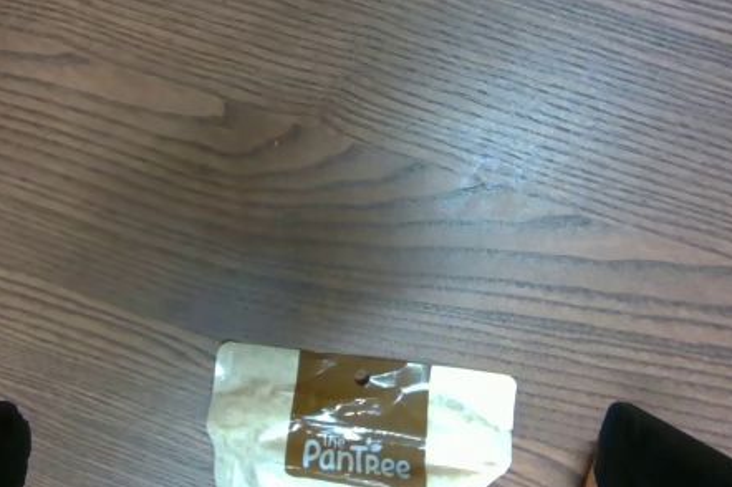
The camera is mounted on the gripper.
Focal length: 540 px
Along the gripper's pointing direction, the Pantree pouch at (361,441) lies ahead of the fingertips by 13 centimetres.
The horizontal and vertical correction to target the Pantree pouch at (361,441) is 3 centimetres right and 14 centimetres down.
